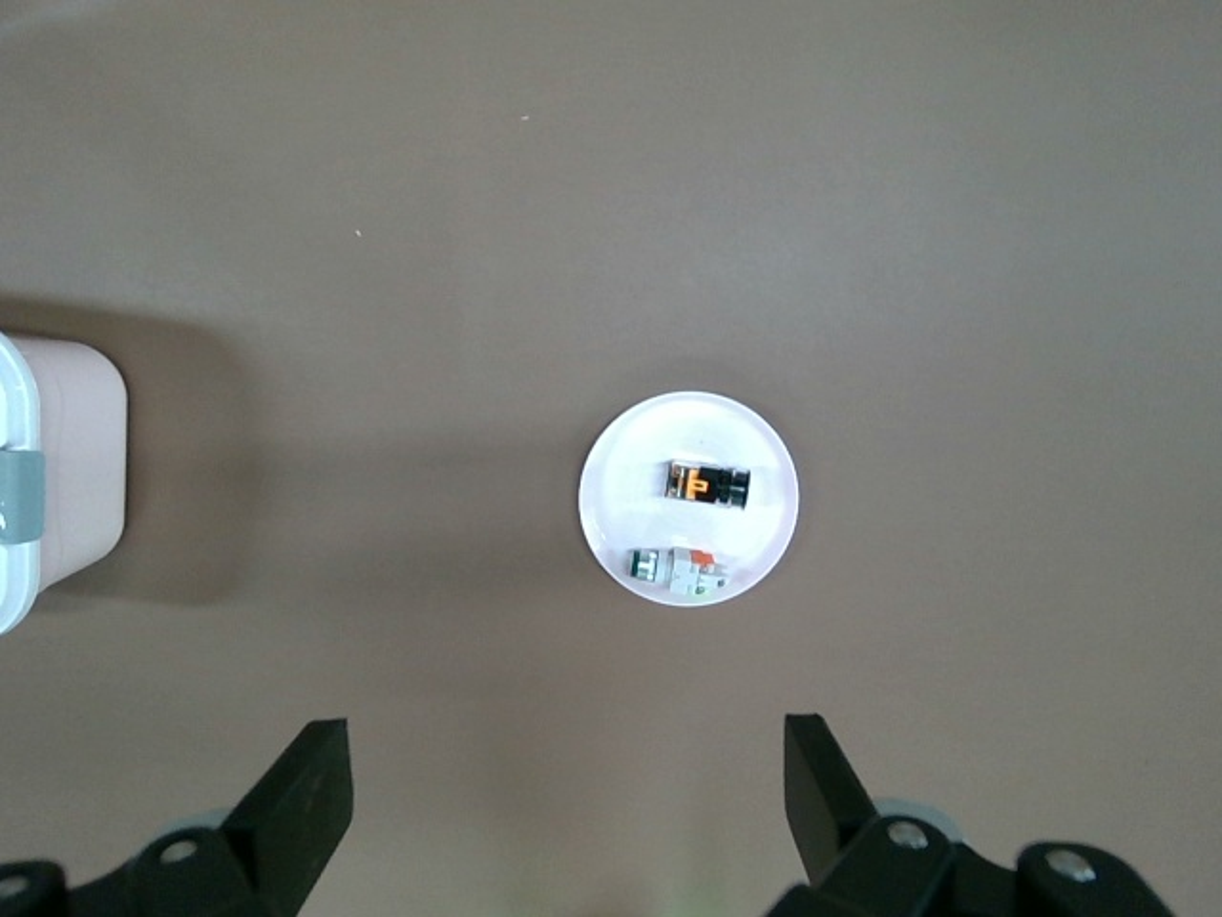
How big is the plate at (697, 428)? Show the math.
Actual size ≈ 18.5 cm
Edge pixels: (579, 498), (797, 498)
Size in the image = 797 - 579 = 218 px
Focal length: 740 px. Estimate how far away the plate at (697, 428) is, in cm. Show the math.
Distance = focal length · actual size / size in the image = 740 · 18.5 / 218 = 62.8 cm
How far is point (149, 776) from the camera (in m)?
0.702
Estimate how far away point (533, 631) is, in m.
0.665
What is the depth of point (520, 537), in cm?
65.3
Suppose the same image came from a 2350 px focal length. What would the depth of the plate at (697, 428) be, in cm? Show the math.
Distance = focal length · actual size / size in the image = 2350 · 18.5 / 218 = 199.4 cm
